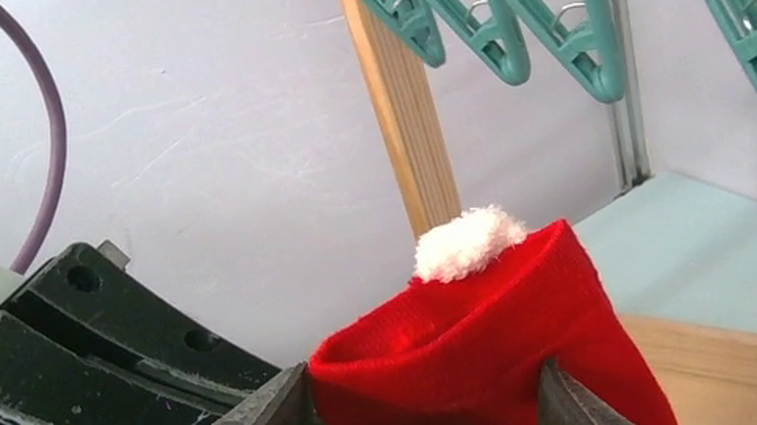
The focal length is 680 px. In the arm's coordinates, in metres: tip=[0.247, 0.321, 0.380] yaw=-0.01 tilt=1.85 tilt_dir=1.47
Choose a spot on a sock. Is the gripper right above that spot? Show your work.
Sock: pixel (426, 372)
Where the gripper would land: (422, 382)
Error right in the image ≈ 0.003 m
Error up in the image ≈ -0.009 m
Image right, in the arm's axes = (cos(yaw), sin(yaw)) = (cos(-0.01), sin(-0.01)) = (1.000, -0.010)
Image up, in the arm's axes = (-sin(yaw), cos(yaw)) = (0.010, 1.000)
Move = error right * image right + error up * image up = 0.003 * (1.000, -0.010) + (-0.009) * (0.010, 1.000) = (0.003, -0.009) m
New position = tip + move = (0.247, 0.321) + (0.003, -0.009) = (0.250, 0.312) m
Distance to move = sqrt(0.003^2 + (-0.009)^2) = 0.009 m
Lined up (within 0.02 m)? 0.009 < 0.02, so yes
